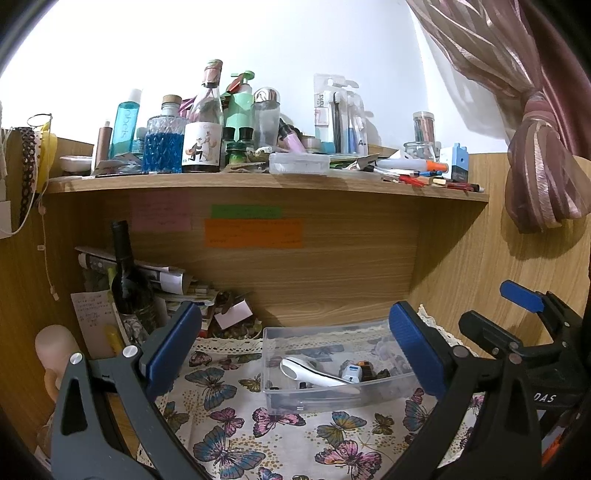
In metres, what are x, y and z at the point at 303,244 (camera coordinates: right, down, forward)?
(0.012, 0.011, 0.481)

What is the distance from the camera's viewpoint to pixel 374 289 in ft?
1.785

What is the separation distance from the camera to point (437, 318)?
43.2 cm

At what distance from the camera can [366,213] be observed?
1.623ft

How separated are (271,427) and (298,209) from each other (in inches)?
15.73

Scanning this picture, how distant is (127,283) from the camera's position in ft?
0.837

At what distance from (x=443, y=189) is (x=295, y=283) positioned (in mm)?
352

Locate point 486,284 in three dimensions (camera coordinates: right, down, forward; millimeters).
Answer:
(352, 85, 310)

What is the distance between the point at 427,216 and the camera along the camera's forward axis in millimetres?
485

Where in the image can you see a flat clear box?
[299, 162]

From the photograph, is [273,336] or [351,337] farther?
[351,337]

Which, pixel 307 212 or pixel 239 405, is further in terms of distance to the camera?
pixel 307 212

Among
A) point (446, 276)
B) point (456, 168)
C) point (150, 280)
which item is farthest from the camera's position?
point (446, 276)

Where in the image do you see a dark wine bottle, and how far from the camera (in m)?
[127, 273], 0.257 m

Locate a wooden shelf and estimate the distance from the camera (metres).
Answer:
(258,182), 0.234 metres

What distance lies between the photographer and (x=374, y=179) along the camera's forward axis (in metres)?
0.265

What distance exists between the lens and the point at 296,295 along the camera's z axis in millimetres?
501

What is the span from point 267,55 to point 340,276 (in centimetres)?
52.7

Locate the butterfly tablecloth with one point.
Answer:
[266, 435]

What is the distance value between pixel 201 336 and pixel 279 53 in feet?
1.960

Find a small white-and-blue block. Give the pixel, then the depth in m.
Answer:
(352, 373), 0.318 m

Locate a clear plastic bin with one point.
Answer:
(384,389)

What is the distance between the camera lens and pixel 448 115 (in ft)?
1.292
